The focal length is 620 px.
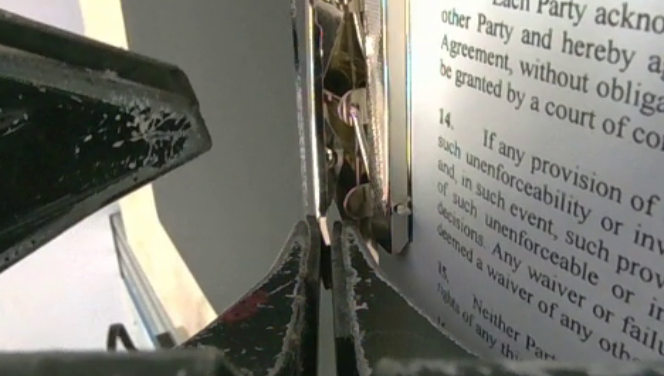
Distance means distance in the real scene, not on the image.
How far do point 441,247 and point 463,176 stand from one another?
0.057ft

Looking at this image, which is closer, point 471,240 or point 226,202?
point 471,240

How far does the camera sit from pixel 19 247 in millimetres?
123

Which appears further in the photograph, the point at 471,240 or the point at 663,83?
the point at 471,240

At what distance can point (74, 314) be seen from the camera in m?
0.695

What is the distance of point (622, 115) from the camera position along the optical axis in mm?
74

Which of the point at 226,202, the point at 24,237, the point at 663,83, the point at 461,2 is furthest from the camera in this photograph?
the point at 226,202

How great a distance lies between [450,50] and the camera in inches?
3.96

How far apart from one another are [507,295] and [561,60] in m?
0.042

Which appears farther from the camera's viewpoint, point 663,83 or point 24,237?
point 24,237

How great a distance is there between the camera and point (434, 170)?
11.2 cm

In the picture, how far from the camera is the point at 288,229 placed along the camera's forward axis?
19.1 centimetres

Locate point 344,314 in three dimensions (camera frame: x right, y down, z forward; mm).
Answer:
(2, 18, 92)

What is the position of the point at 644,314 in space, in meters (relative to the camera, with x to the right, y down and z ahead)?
(0.041, 0.016, 0.079)

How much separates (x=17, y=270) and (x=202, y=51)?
52.6 centimetres

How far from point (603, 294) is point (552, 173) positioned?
0.018 m

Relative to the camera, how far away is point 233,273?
0.267m

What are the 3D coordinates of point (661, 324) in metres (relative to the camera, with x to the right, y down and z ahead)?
(0.042, 0.017, 0.077)

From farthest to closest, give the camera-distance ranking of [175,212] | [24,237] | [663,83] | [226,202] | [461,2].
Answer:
[175,212] → [226,202] → [24,237] → [461,2] → [663,83]

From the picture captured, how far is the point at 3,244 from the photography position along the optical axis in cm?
12.3

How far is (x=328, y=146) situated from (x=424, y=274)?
3.6 cm

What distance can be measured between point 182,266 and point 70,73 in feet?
0.857

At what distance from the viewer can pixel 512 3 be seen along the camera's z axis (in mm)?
86
